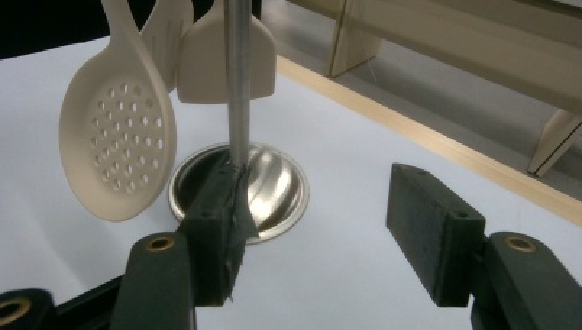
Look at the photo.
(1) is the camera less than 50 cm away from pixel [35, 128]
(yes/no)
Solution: Yes.
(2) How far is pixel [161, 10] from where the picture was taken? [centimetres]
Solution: 21.3 cm.
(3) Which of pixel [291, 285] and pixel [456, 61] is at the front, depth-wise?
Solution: Pixel [291, 285].
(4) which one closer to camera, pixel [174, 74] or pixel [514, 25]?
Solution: Pixel [174, 74].
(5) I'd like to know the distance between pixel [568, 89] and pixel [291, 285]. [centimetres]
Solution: 161.3 cm.
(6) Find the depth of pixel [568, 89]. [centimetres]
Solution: 131.1 cm.
